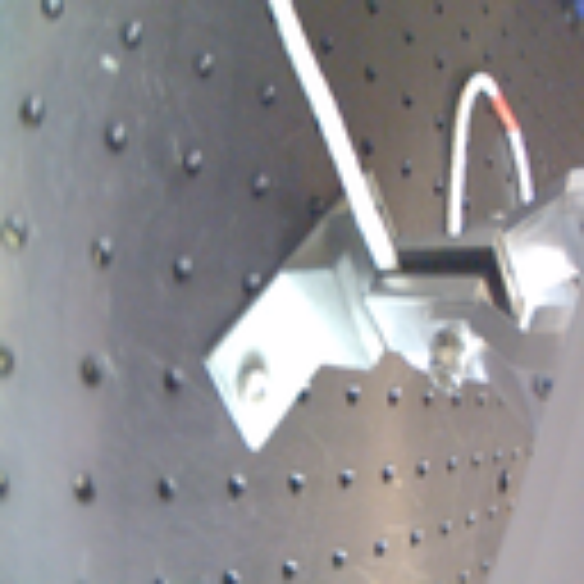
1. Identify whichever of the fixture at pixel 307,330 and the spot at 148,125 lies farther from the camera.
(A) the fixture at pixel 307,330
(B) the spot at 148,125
A
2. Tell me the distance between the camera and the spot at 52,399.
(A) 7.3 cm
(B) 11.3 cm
B
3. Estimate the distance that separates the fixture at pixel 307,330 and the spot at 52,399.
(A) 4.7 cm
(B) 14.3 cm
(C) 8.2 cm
C
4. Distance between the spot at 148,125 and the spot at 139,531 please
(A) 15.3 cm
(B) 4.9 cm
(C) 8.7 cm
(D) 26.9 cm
C
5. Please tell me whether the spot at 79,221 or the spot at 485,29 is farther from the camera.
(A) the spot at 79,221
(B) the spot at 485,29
B
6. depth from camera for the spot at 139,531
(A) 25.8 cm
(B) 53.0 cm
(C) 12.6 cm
C
